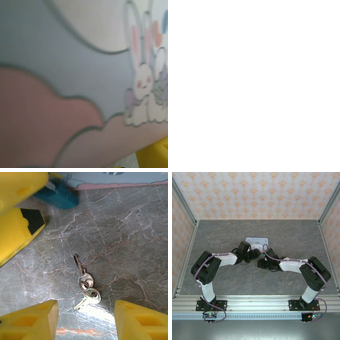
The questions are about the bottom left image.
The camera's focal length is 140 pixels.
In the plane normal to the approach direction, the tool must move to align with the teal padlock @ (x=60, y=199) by 1.9 cm to the left and 6.5 cm up.
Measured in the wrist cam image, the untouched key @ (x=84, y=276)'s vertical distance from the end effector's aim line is 0.7 cm up.
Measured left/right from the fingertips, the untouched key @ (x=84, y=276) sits 0.2 cm to the left.
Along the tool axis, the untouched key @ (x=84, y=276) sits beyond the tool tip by 2.4 cm.
